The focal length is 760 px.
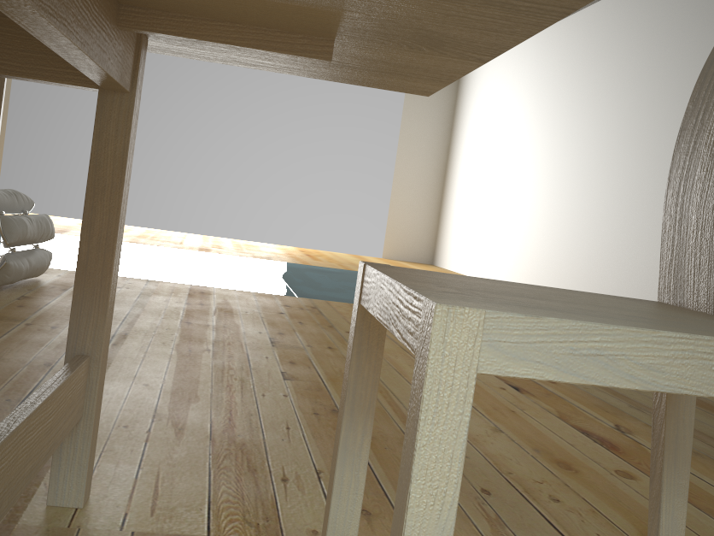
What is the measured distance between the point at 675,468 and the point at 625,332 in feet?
1.57

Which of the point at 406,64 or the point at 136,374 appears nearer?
the point at 406,64

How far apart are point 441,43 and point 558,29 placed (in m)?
6.31

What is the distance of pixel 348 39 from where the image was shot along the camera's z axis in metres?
0.97

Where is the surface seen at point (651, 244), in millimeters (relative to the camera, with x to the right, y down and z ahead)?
(1909, -151, 4959)

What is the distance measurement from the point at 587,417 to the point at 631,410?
0.89ft

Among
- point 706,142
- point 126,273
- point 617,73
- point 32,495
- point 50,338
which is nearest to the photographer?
point 706,142

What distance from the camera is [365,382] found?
37.2 inches

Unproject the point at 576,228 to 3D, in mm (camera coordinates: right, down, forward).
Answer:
(1719, -310, 5980)

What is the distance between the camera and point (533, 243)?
6717 mm

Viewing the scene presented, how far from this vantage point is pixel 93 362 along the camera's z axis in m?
1.13

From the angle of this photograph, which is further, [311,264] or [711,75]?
[311,264]

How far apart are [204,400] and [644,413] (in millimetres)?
1411

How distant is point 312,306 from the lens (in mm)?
3877

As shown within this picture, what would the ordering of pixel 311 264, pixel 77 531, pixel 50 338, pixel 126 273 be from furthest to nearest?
pixel 311 264 → pixel 126 273 → pixel 50 338 → pixel 77 531

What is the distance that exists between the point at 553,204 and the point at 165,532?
225 inches

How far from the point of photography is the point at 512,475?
1.61 m

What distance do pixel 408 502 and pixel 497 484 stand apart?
3.35 ft

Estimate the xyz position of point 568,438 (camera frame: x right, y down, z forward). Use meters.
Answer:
(0.54, 0.44, 1.99)

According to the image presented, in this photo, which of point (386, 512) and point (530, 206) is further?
point (530, 206)

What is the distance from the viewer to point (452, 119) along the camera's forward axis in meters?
9.43

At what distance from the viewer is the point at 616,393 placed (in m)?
2.69

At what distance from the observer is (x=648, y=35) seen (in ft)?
17.2
